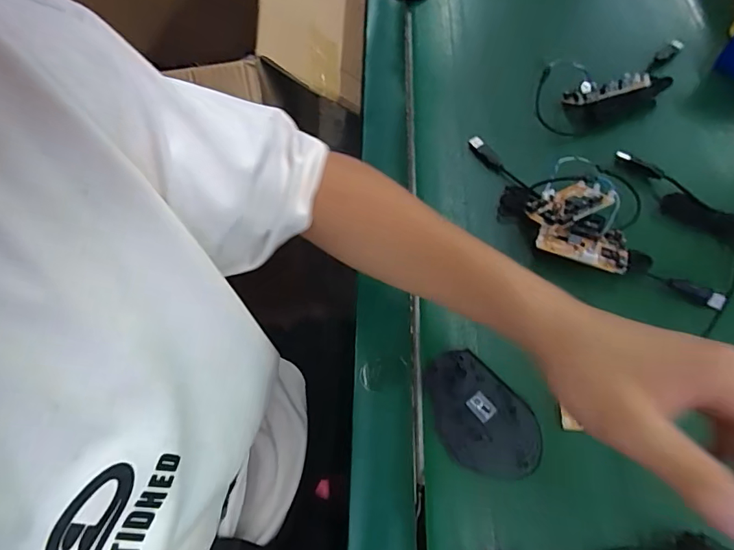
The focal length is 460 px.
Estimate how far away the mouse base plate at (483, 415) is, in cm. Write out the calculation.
Opposite edges: (426, 368), (535, 470)
Physical size ≈ 12.4 cm
Size in pixels = sqrt((535 - 426)^2 + (470 - 368)^2) = 149 px
Distance = focal length * physical size / size in pixels = 460 * 12.4 / 149 = 38.3 cm
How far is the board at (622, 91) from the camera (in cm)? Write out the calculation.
Opposite edges: (534, 105), (673, 80)
Physical size ≈ 15.9 cm
Size in pixels = sqrt((673 - 534)^2 + (105 - 80)^2) = 141 px
Distance = focal length * physical size / size in pixels = 460 * 15.9 / 141 = 51.9 cm
